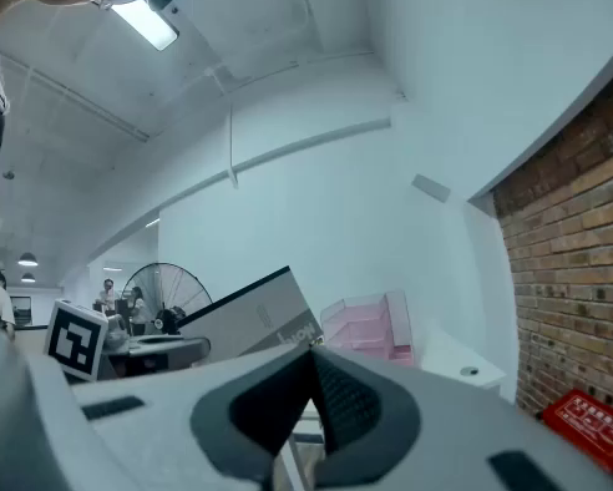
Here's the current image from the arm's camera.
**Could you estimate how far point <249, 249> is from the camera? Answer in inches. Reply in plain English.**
The distance from the camera to point <249, 249> is 49.1 in.

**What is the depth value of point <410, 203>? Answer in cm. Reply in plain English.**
From the lens, point <410, 203> is about 98.7 cm away.

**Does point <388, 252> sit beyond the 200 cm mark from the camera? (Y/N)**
N

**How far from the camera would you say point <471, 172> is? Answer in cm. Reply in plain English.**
Along the camera's viewing axis, point <471, 172> is 64.9 cm out.

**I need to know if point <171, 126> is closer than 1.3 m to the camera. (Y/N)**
N

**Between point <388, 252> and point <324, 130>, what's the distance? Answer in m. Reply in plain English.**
Point <388, 252> and point <324, 130> are 0.902 m apart.

